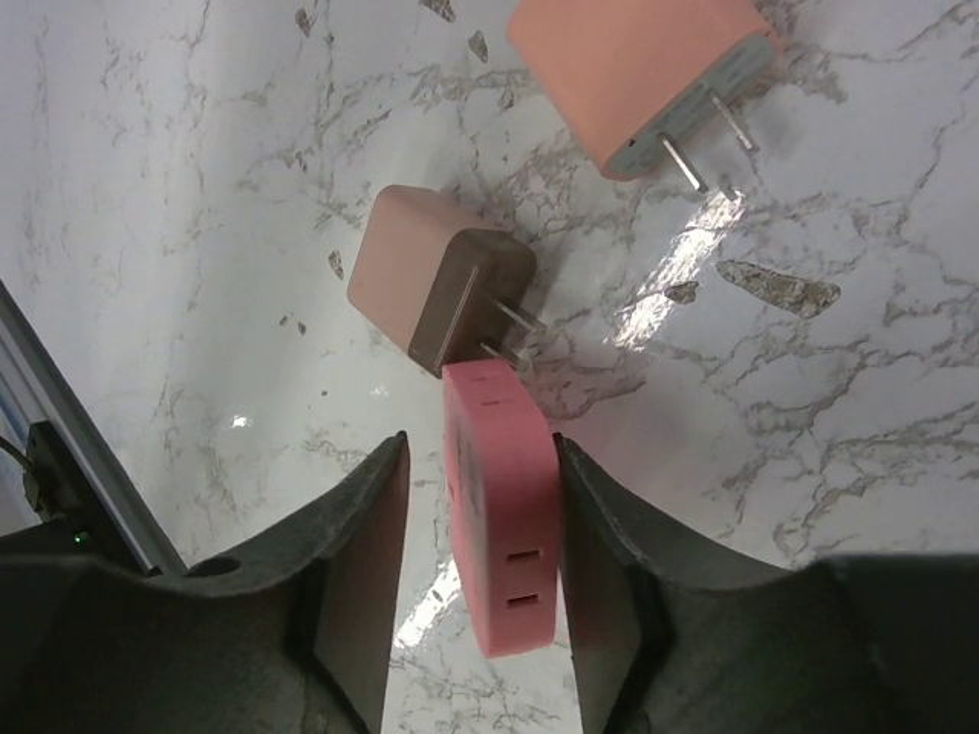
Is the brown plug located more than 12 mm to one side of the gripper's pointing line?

Yes.

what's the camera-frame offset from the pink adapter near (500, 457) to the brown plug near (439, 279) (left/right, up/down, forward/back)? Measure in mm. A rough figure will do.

Left: 15 mm, then up: 42 mm, then forward: 34 mm.

